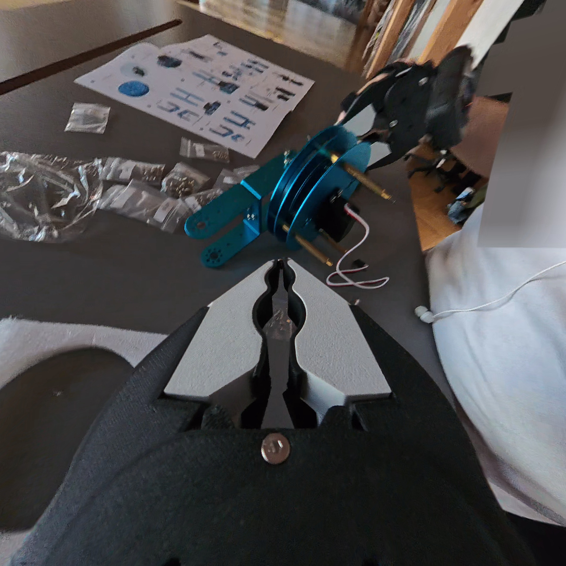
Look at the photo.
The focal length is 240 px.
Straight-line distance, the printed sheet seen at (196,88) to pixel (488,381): 560 mm.
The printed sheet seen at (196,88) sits 405 mm from the camera.
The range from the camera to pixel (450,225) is 2536 mm.
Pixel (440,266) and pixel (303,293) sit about 253 mm from each other.
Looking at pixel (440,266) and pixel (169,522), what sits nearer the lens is pixel (169,522).
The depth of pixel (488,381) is 194 mm.
